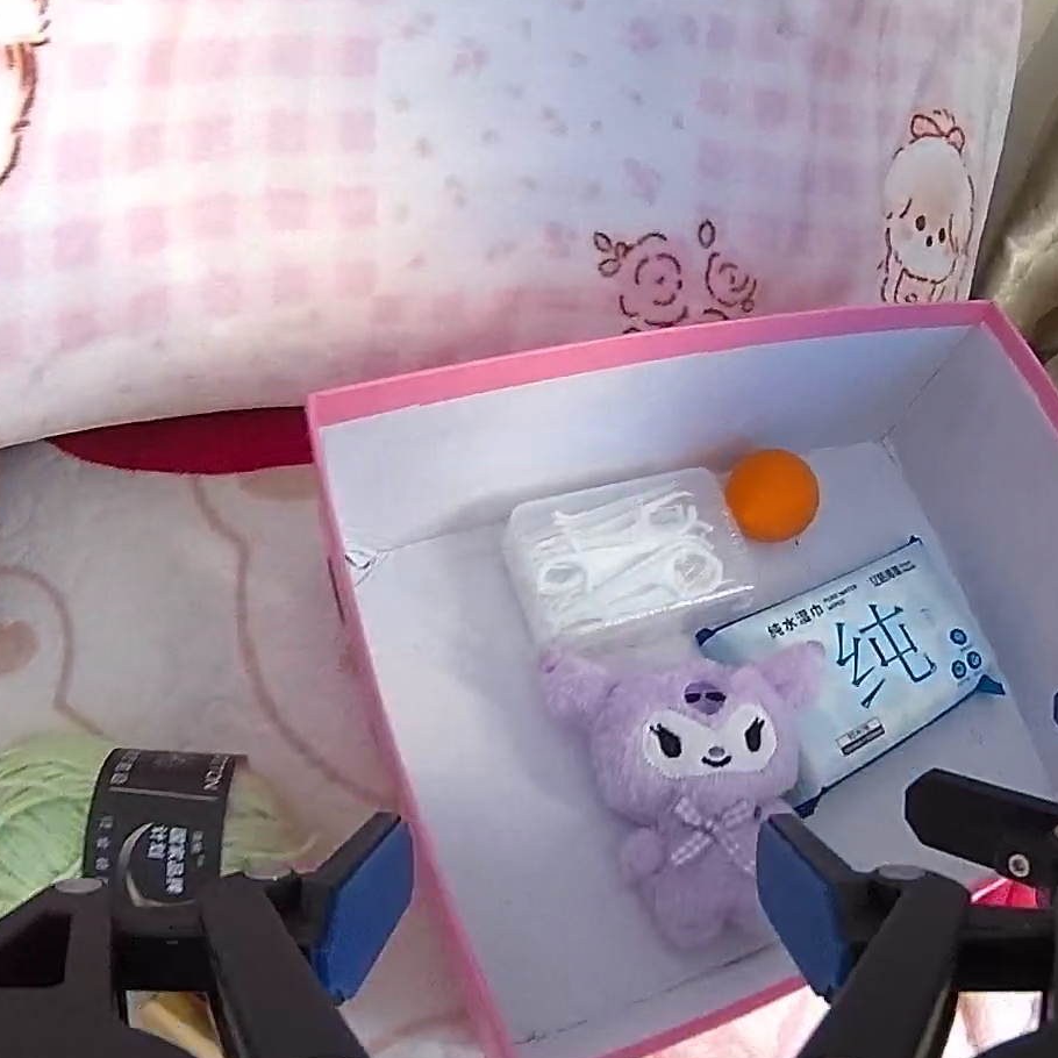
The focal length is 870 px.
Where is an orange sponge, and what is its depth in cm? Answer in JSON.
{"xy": [773, 497], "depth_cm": 34.5}
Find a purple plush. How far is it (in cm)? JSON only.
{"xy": [703, 785], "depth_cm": 28.9}
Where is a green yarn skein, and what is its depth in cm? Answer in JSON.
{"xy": [35, 831], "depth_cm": 21.1}
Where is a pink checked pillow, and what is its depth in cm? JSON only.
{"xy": [337, 169], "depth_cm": 26.6}
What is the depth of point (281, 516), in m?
0.332
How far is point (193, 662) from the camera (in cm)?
30.5
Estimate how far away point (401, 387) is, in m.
0.250
